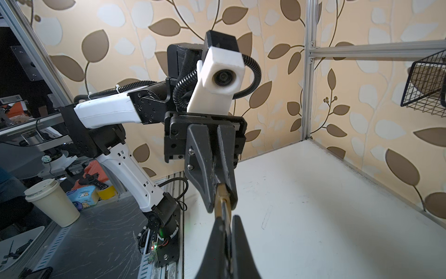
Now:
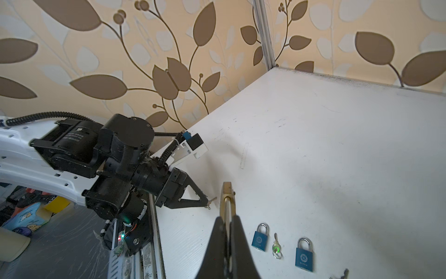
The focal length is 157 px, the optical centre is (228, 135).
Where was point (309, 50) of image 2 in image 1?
[343, 141]
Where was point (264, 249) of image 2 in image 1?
out of view
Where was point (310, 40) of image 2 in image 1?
[346, 134]
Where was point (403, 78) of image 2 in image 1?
[426, 204]
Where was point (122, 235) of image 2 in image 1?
[155, 246]
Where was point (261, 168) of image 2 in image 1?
[280, 237]
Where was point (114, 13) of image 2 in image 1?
hidden
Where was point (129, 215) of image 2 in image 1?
[164, 231]
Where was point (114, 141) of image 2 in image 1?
moved
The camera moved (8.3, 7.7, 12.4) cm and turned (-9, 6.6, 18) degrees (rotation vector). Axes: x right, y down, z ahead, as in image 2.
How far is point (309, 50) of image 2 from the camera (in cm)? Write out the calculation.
In image 1: (343, 141)
Lens distortion: small, but non-square pixels can throw off triangulation
Depth by eye ≈ 61.1 cm
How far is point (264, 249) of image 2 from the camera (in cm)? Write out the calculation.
In image 1: out of view, so can't triangulate
Depth by eye ≈ 27.9 cm
